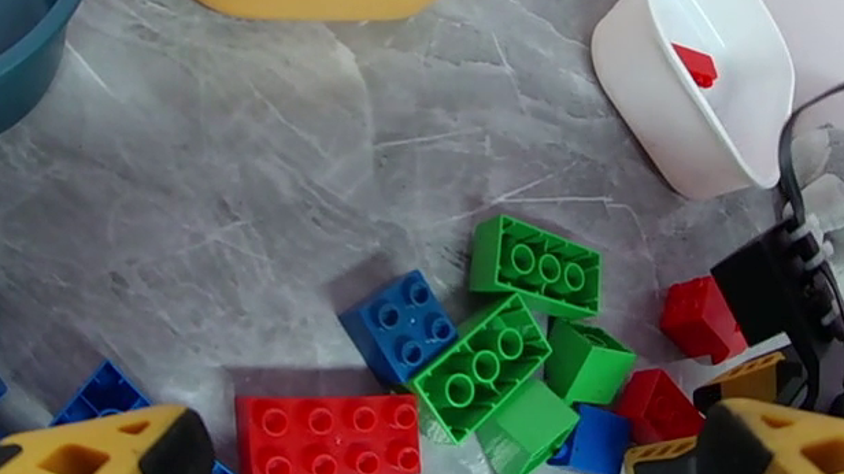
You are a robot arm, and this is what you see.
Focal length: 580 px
- Euclidean distance to the long red brick at (326, 440) from fingertips: 10.4 centimetres
